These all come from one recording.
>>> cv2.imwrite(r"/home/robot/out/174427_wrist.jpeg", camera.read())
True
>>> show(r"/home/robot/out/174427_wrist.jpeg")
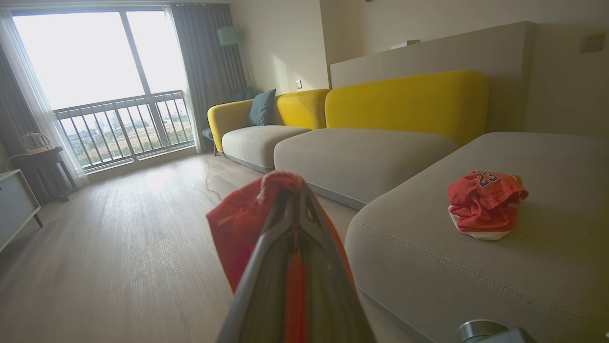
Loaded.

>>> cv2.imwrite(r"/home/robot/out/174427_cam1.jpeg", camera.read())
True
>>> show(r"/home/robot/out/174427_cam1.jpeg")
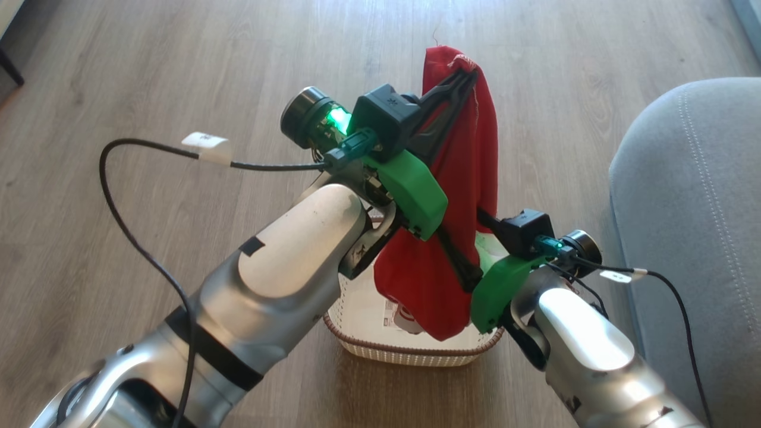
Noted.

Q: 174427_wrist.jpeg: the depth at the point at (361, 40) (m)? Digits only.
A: 2.22
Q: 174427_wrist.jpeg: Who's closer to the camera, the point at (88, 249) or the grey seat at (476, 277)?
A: grey seat at (476, 277)
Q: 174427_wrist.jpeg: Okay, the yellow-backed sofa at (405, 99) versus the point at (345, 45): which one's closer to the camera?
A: yellow-backed sofa at (405, 99)
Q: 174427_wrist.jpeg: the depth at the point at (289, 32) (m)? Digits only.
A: 2.58
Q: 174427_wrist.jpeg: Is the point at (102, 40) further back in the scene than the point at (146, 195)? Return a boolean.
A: True
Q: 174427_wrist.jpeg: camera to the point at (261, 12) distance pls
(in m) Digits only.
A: 2.85
